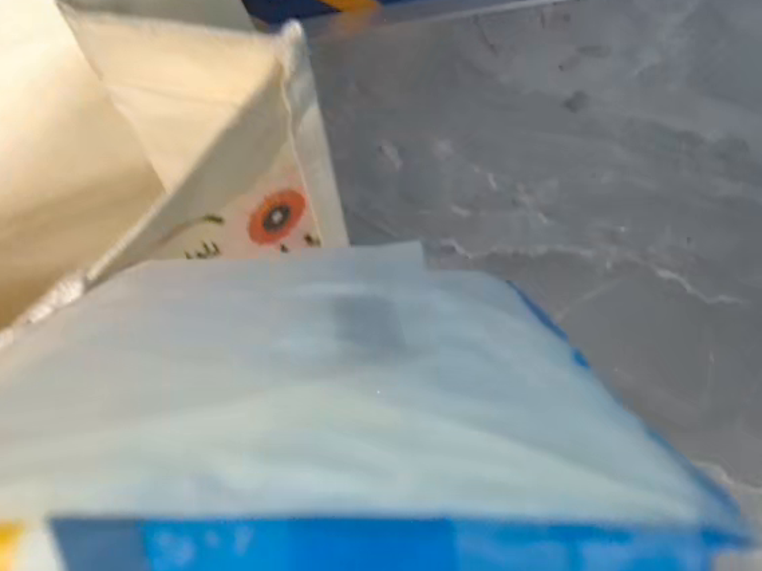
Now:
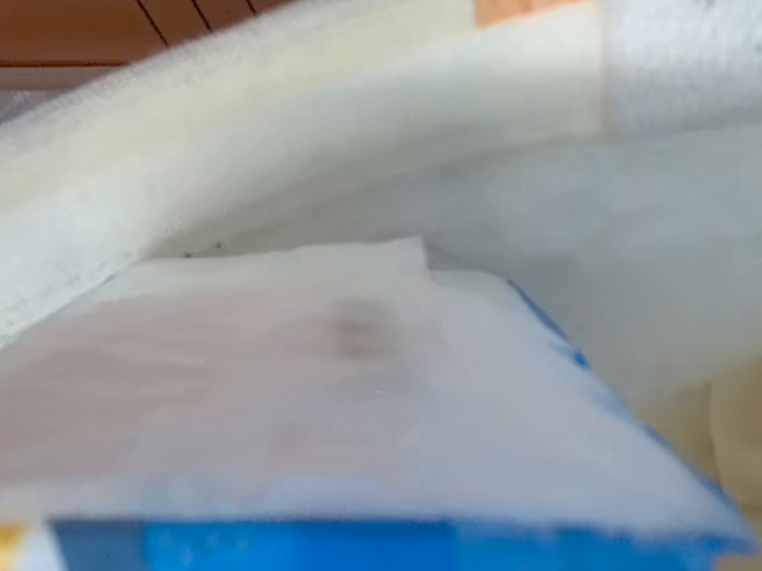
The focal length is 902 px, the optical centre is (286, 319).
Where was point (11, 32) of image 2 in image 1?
out of view
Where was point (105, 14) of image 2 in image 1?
out of view
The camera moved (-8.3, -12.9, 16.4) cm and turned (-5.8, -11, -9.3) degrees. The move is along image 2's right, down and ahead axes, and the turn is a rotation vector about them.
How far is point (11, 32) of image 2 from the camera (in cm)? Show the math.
In image 1: out of view, so can't triangulate
Depth by eye ≈ 62.5 cm
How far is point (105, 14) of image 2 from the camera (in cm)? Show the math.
In image 1: out of view, so can't triangulate
Depth by eye ≈ 58.1 cm
